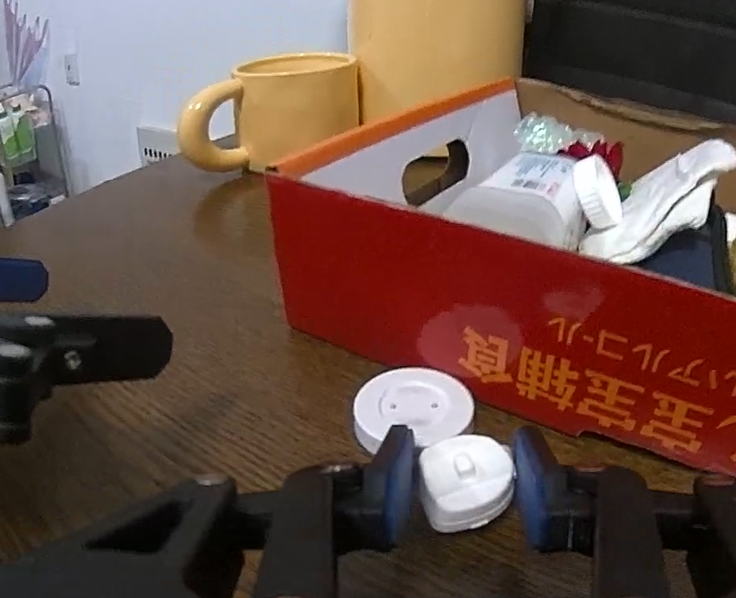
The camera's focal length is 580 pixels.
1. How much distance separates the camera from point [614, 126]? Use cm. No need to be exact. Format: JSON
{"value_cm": 35}
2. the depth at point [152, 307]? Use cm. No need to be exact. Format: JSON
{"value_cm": 28}
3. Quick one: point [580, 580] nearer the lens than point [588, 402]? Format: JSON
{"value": true}
